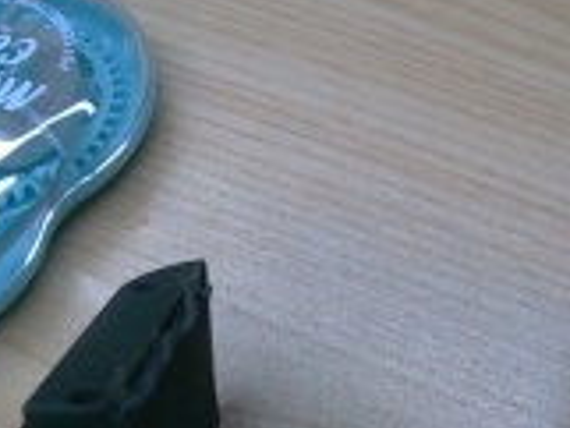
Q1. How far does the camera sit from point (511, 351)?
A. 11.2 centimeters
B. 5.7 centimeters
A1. A

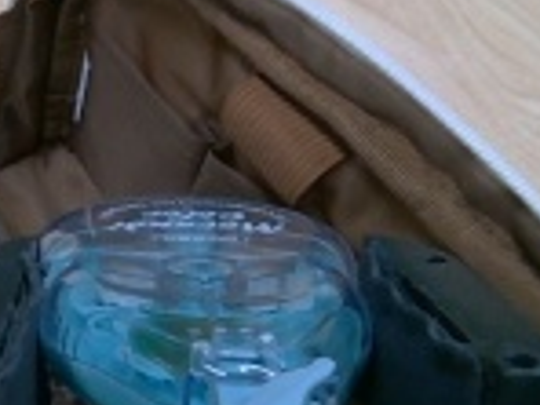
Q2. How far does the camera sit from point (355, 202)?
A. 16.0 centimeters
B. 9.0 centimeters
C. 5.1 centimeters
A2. A

